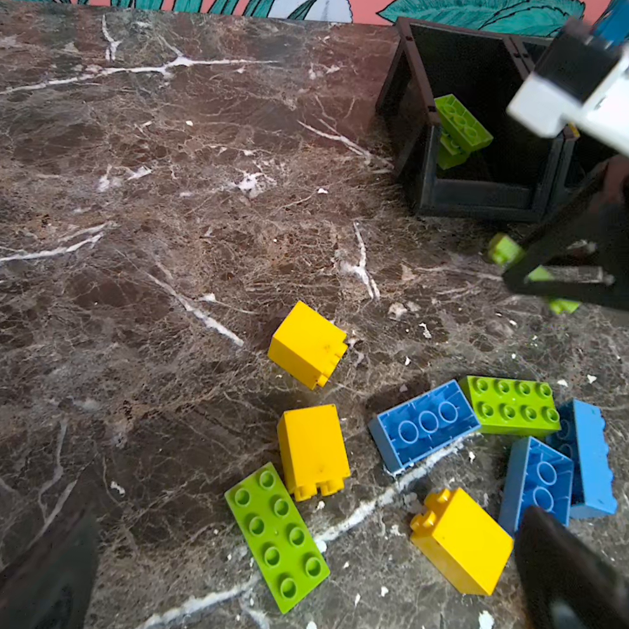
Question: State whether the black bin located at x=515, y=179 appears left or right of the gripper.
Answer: right

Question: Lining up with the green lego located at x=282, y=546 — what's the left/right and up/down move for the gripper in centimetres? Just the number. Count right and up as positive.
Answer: (-0.8, -13.5)

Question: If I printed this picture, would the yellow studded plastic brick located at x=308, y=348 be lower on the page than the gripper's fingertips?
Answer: no

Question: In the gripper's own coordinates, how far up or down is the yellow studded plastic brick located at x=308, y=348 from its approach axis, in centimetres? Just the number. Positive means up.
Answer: -6.7

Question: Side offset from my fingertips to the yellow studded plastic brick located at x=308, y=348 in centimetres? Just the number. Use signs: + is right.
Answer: +0.7

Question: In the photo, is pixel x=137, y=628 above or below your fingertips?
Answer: below

